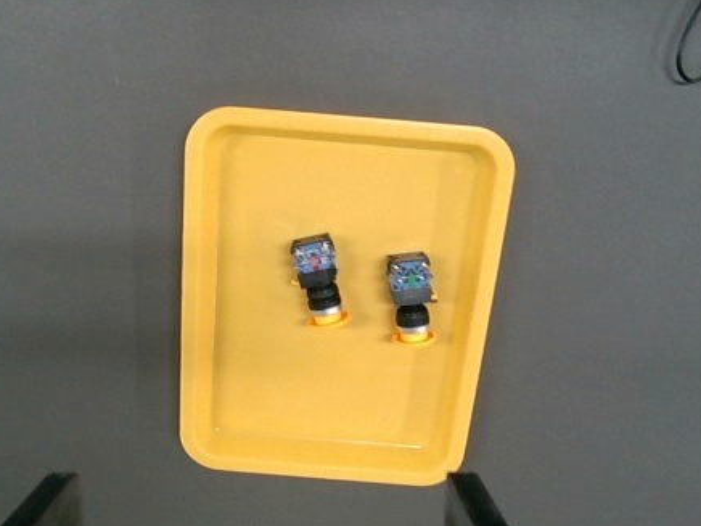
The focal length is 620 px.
[INFO] camera range to the tray at (320, 402): 0.590 m
[INFO] camera range to the spot at (296, 15): 0.495 m
[INFO] camera range to the spot at (164, 327): 0.562 m
[INFO] camera range to the spot at (299, 499): 0.621 m
